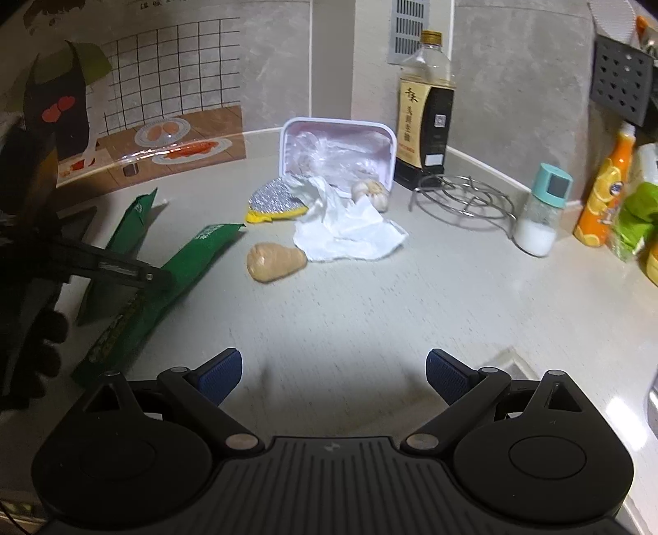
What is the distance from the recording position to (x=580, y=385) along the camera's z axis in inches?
7.83

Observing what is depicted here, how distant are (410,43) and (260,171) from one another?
35.6cm

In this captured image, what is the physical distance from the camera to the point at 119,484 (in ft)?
0.119

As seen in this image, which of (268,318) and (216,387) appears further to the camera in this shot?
(268,318)

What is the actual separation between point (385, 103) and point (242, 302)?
0.397m

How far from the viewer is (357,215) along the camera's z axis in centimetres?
35.2

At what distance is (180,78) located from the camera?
17.57 inches

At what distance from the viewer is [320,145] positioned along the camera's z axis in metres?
0.443

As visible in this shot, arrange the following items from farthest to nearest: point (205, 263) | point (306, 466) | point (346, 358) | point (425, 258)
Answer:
point (425, 258) > point (205, 263) > point (346, 358) > point (306, 466)

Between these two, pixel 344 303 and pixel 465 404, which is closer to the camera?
pixel 465 404

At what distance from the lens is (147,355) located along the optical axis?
0.226m

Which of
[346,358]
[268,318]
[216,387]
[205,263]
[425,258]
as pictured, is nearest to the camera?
[216,387]

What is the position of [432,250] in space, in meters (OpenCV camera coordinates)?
(0.120, -0.033, 0.349)

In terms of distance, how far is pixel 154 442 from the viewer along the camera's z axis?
51mm

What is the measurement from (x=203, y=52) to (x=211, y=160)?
0.230 metres

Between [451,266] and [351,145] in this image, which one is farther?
[351,145]

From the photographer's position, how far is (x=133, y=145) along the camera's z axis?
482 mm

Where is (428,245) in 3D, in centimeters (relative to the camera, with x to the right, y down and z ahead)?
(11.9, -4.1, 35.7)

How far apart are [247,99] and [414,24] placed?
1.153 ft

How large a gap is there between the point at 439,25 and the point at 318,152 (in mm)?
332

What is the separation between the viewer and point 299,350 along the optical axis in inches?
9.41

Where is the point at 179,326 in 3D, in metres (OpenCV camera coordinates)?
(-0.135, 0.042, 0.252)

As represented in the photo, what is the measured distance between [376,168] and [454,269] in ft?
0.677
